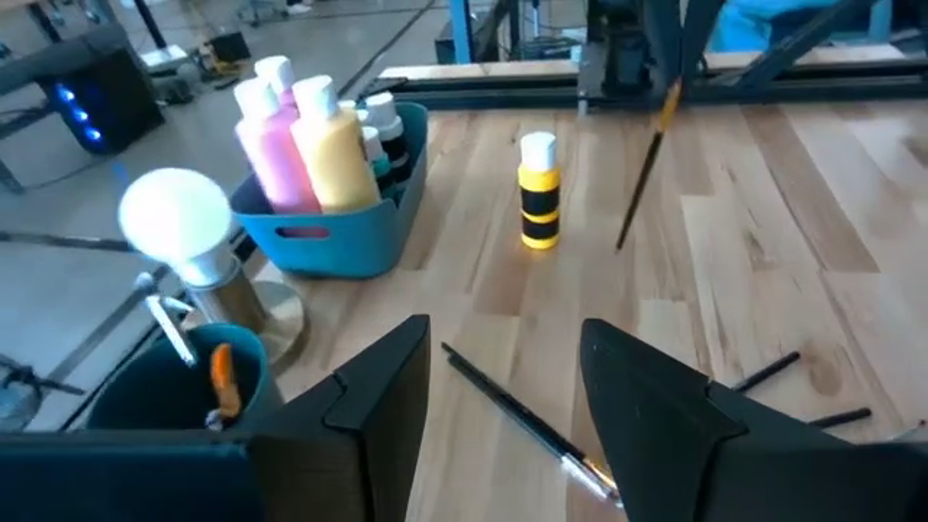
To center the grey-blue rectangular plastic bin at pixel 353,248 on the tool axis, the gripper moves 105 millimetres left and 64 millimetres down.
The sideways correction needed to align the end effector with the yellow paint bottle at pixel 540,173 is 47 millimetres right.
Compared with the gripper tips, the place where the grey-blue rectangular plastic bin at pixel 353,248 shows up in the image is higher.
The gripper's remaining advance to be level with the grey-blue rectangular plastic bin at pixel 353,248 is 270 millimetres.
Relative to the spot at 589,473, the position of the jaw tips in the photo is higher.
